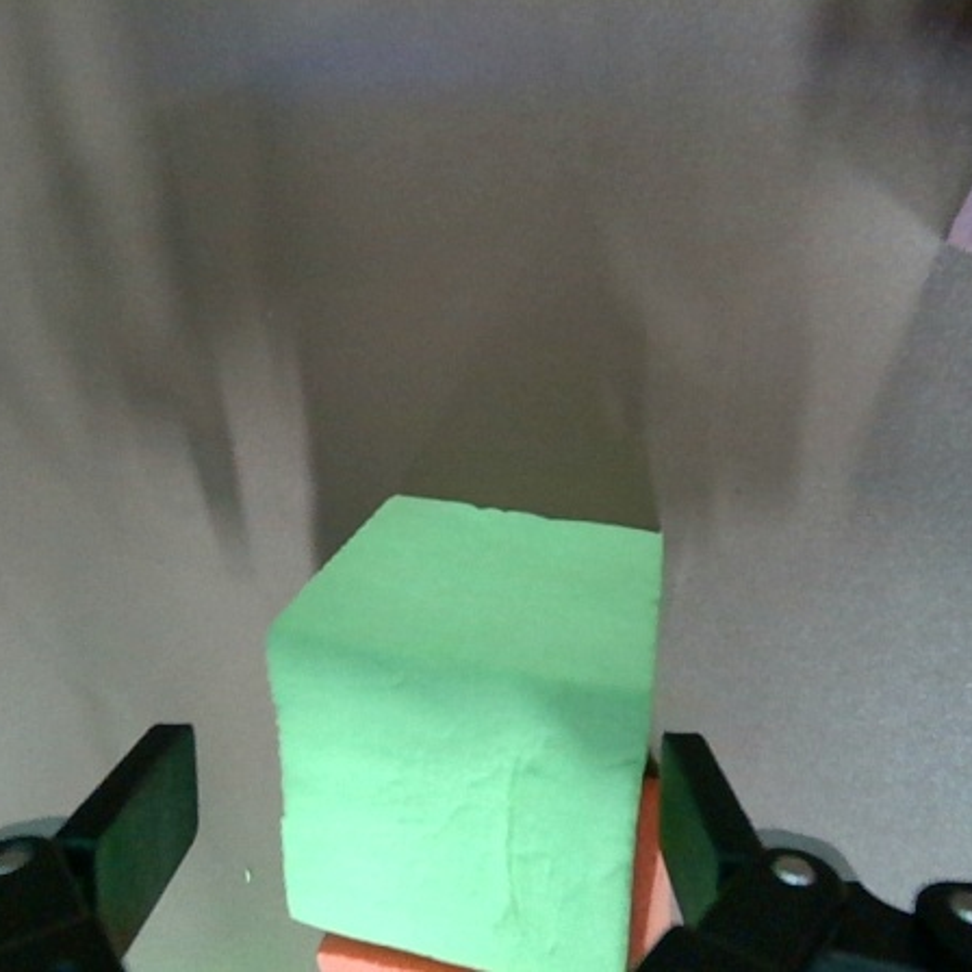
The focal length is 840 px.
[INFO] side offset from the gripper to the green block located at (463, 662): 0.8 centimeters right.
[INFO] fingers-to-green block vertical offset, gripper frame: 3.5 centimeters up.
